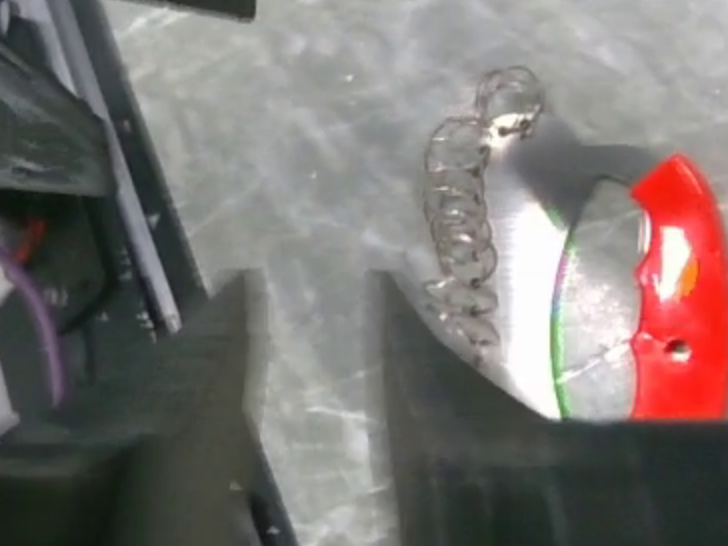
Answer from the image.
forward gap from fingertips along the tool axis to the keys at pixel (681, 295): 4.9 centimetres.
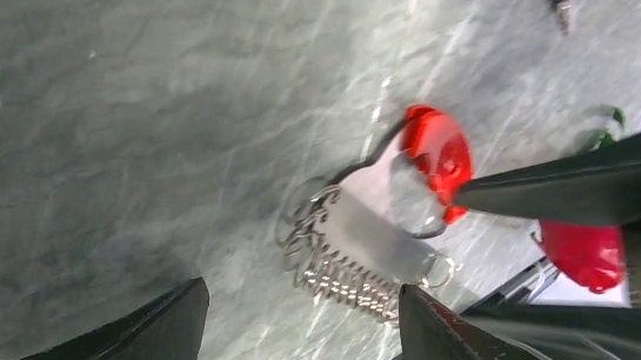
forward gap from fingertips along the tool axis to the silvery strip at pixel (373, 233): 6.4 centimetres.
